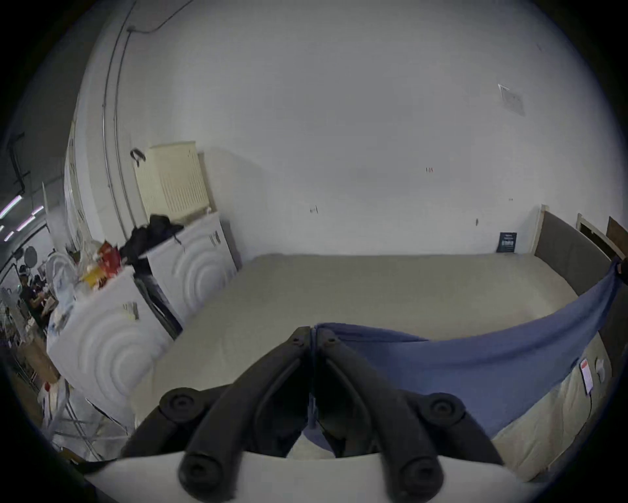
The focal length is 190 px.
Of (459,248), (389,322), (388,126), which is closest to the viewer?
(389,322)

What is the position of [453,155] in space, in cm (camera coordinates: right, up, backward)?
(71.1, 49.7, -69.1)

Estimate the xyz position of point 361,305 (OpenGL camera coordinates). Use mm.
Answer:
(180, -206, -683)

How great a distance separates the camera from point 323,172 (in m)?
0.916

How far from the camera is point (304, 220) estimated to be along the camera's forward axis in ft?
3.524

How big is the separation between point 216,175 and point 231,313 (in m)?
0.892

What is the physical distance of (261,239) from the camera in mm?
1212

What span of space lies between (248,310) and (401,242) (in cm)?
87.3

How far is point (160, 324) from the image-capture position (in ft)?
2.006

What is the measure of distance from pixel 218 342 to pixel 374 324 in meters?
0.574

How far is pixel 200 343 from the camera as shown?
0.580 metres

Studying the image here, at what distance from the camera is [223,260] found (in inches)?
43.35

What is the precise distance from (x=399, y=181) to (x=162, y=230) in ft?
4.006

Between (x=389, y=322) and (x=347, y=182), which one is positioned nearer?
(x=389, y=322)

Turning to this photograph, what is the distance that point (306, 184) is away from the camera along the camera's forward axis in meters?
0.971

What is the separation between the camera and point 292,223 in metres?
1.102

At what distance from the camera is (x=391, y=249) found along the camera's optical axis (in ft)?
3.348

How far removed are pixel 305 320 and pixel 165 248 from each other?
0.712 meters

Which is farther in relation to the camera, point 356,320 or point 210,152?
point 210,152

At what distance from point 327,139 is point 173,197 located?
2.898 ft

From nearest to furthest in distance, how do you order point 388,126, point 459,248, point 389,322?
point 389,322
point 388,126
point 459,248

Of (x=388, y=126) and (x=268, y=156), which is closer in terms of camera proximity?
(x=388, y=126)

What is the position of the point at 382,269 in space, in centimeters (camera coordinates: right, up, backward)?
(33.5, -8.6, -87.9)
